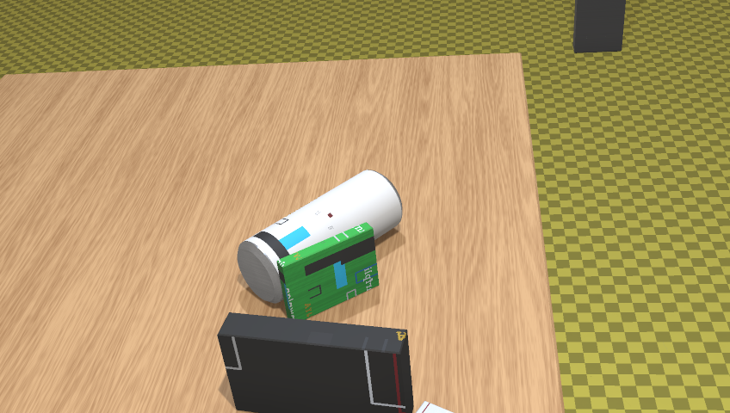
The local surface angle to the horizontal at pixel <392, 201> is 65°.
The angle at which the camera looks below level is 35°.
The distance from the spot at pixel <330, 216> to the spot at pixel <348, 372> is 17cm.
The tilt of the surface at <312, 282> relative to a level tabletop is 90°.
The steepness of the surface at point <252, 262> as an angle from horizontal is 90°.
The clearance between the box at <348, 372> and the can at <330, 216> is 7cm.
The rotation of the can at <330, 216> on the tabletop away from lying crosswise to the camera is 43°.
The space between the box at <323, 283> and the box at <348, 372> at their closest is 6cm.
